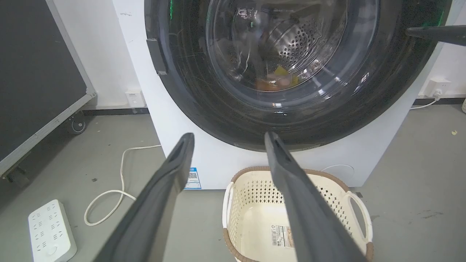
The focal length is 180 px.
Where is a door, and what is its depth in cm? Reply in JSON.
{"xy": [189, 90], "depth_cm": 35.7}
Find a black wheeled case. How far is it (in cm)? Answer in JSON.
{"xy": [36, 72], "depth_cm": 70.1}
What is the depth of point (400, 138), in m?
0.784
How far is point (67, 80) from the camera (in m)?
0.850
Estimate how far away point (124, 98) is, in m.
1.049
